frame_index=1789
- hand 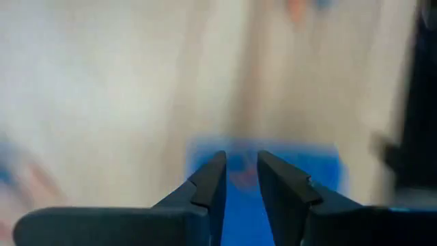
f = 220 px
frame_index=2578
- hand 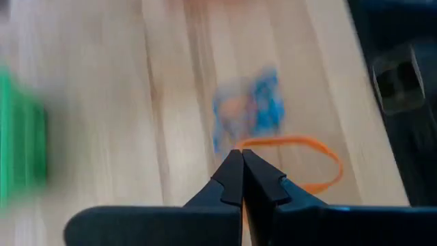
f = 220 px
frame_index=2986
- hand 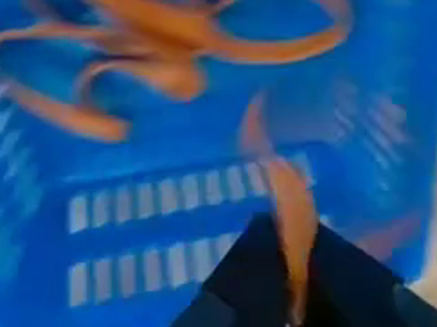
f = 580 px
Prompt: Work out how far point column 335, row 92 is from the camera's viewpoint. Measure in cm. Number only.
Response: 16.8

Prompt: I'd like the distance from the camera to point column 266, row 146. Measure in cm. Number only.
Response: 18.4

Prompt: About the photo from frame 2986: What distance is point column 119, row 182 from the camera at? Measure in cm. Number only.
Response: 18.2

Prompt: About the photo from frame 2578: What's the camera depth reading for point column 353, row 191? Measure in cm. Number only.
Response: 20.9

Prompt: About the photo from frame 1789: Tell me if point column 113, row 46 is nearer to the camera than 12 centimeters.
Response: No.

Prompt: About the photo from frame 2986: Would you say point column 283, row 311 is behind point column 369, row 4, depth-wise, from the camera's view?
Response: No.

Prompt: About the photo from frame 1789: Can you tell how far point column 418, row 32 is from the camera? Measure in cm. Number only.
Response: 23.8

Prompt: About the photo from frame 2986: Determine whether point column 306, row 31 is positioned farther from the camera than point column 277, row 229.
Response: Yes.

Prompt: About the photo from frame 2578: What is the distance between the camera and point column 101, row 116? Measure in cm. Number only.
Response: 22.6

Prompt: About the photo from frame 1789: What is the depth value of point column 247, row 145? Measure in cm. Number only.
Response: 20.9

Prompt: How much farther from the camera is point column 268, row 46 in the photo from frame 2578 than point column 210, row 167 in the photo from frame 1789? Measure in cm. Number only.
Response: 15.8

